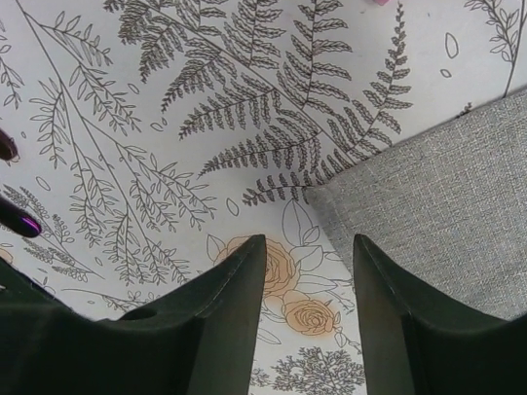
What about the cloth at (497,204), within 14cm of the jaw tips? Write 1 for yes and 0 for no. 1
